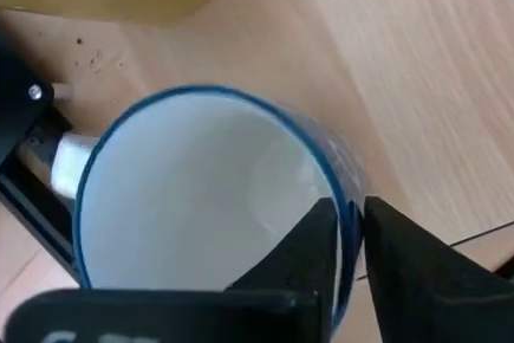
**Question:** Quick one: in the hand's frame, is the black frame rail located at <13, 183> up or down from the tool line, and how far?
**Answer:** 0.074 metres down

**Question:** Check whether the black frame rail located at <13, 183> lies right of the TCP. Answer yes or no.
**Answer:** No

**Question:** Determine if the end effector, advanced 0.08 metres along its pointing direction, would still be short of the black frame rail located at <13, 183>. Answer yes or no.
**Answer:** Yes

